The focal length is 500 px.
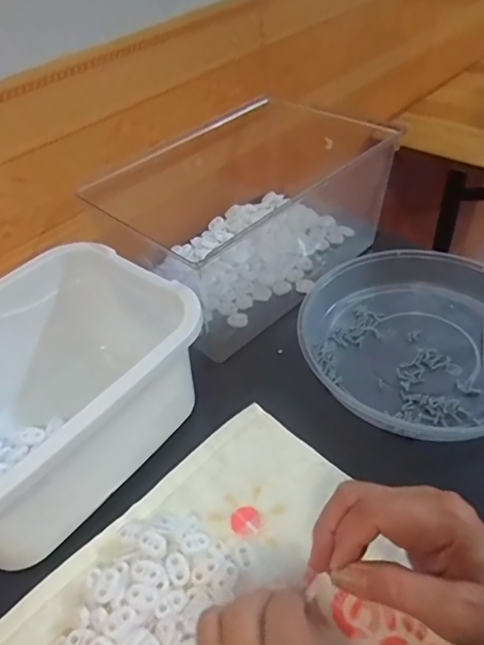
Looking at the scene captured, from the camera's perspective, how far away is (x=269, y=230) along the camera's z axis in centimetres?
63.7

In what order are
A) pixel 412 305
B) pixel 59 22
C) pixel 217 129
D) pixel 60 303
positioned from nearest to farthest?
pixel 60 303, pixel 412 305, pixel 217 129, pixel 59 22

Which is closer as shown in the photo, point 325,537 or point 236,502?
point 325,537

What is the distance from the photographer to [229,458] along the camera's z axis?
0.423 meters

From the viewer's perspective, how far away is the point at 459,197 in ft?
3.583

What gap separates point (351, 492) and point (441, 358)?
0.788 ft

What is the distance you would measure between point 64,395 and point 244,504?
0.767ft

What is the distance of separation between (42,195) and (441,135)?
679 millimetres

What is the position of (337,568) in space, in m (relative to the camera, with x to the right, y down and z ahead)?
(0.052, 0.134, 0.271)

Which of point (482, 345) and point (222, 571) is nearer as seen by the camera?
point (222, 571)

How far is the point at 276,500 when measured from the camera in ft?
1.285

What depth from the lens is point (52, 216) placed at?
1.741ft

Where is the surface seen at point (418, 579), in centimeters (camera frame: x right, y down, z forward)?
(9.2, 13.4, 25.8)

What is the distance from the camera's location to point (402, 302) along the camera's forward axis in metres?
0.546

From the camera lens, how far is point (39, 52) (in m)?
0.994

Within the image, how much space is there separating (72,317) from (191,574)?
0.274 meters

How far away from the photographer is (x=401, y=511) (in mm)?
262

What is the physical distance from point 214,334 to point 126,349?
0.093 m

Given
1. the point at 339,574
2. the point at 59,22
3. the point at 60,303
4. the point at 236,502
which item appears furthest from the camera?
the point at 59,22

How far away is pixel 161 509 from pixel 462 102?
919 millimetres

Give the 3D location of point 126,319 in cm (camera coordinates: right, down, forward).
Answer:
(-11.3, -0.3, 48.5)

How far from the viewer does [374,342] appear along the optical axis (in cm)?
50.5

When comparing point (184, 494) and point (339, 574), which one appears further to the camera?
point (184, 494)
